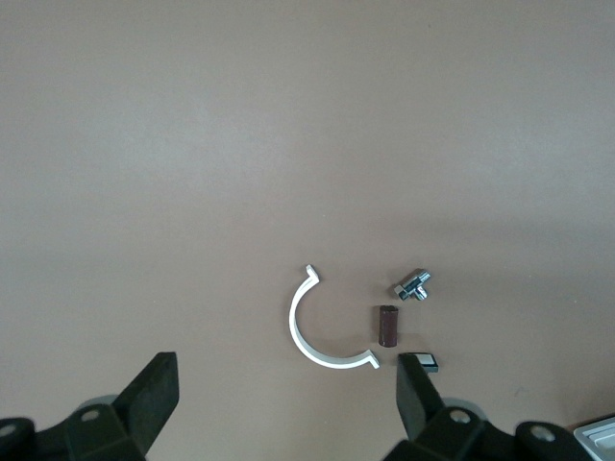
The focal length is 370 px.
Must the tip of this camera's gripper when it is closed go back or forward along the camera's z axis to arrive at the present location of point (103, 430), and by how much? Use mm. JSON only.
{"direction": "back", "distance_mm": 65}

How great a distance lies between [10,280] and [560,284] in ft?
2.998

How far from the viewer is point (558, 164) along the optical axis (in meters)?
0.569

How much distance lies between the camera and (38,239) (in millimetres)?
616

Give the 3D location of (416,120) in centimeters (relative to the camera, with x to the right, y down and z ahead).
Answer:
(16.2, -17.5, 56.8)

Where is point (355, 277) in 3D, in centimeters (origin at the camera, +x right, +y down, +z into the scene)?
(7.2, 6.9, 60.5)

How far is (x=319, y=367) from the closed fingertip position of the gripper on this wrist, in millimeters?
492

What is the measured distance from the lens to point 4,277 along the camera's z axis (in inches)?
24.70

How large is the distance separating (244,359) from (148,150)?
37.8 centimetres

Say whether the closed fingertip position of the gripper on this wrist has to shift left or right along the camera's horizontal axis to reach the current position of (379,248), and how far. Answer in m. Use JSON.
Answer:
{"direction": "right", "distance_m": 0.120}

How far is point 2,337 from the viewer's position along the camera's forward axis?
642 millimetres

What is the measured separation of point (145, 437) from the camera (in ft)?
0.429

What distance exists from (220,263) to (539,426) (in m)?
0.549

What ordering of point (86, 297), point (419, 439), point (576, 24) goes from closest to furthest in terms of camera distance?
point (419, 439), point (576, 24), point (86, 297)

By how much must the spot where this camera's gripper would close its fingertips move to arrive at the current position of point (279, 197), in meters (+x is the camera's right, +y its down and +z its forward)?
(-0.039, -0.121, 0.428)

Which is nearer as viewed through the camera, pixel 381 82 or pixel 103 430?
pixel 103 430

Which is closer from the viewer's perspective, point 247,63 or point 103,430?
point 103,430

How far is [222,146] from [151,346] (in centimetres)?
36.0

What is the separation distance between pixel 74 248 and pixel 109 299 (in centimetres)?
10.2

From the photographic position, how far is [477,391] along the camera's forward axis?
623mm

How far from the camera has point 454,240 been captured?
591 millimetres

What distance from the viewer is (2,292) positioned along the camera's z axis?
2.071 feet

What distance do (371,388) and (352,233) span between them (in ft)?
0.876

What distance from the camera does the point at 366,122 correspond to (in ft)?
1.873

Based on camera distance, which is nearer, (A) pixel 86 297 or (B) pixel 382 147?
(B) pixel 382 147

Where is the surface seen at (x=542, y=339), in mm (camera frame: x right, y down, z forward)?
(381, 172, 607)

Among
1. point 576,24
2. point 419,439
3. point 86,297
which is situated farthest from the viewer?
point 86,297
